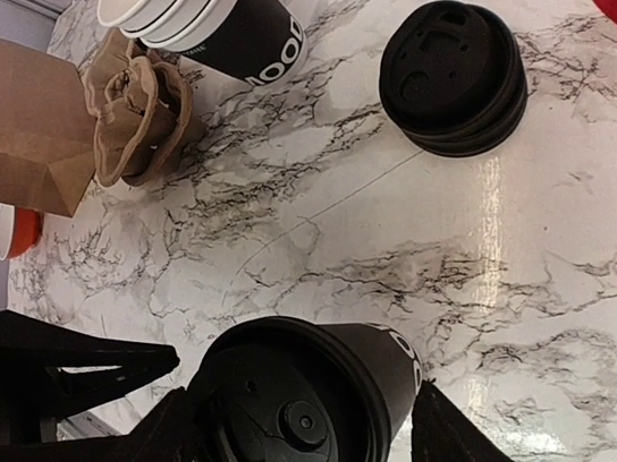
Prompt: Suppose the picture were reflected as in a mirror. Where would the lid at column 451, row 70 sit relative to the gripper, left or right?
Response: left

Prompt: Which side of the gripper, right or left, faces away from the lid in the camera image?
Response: left

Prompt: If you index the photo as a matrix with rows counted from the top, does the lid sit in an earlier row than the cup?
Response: yes

